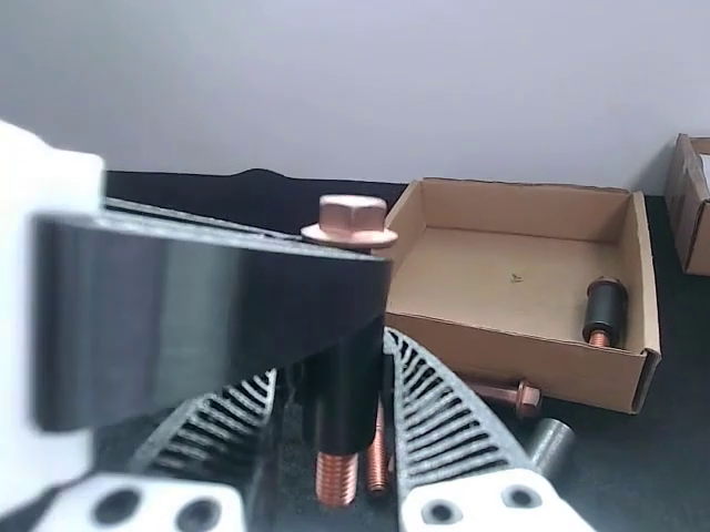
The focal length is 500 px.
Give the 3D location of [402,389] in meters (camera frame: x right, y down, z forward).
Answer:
(0.011, 0.027, 0.105)

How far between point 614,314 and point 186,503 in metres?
0.242

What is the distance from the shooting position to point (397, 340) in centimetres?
12.4

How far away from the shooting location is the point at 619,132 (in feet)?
1.229

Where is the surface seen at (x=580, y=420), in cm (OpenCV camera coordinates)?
(10.6, 7.5, 23.4)

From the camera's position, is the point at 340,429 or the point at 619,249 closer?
the point at 340,429

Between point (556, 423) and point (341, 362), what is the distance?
142mm

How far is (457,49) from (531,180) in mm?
120

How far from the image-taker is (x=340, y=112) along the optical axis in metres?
0.443

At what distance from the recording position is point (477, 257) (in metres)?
0.344

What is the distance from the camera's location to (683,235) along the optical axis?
1.013 feet

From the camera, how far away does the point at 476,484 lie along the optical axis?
79 mm

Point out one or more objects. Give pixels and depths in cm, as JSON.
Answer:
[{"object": "pale wall", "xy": [334, 77], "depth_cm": 42.7}, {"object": "sleeve", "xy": [343, 406], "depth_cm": 11.9}]

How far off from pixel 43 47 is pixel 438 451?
1.945ft

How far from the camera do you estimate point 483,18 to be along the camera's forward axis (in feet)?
1.198

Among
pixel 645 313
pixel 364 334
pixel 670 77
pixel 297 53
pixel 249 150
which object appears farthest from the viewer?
pixel 249 150

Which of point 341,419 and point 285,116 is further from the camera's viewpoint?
point 285,116

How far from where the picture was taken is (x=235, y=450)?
8.7cm
